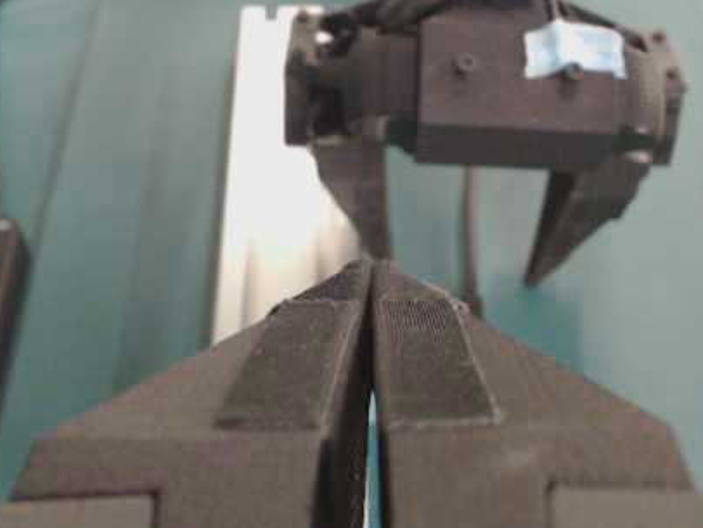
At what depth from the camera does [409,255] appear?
493mm

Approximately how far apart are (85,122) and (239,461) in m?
0.49

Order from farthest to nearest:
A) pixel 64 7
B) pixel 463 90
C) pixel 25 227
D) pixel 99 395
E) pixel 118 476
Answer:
pixel 64 7 → pixel 25 227 → pixel 99 395 → pixel 463 90 → pixel 118 476

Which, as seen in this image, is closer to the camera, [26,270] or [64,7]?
[26,270]

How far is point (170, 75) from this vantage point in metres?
0.56

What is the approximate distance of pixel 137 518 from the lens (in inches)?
3.02

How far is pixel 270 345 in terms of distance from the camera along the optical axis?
0.376ft

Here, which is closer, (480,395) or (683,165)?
(480,395)

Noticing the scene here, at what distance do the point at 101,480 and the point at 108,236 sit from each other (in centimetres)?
43.3

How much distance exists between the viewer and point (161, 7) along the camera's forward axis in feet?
1.95

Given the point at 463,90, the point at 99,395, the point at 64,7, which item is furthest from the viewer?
the point at 64,7

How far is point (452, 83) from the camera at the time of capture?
32.6cm

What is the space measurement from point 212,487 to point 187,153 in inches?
18.27

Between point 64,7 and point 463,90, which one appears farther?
point 64,7

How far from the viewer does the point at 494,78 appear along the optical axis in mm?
327

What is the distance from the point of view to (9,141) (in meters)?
0.54

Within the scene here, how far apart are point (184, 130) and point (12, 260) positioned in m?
0.11

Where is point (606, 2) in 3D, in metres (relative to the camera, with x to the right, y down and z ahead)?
(0.138, -0.142, 0.590)

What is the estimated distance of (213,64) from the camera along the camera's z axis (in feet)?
1.87

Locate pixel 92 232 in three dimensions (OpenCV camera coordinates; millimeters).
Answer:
(-117, -14, 503)

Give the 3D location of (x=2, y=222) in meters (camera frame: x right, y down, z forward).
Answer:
(-0.153, -0.018, 0.489)

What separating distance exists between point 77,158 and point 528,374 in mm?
458

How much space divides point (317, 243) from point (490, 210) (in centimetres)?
8.4
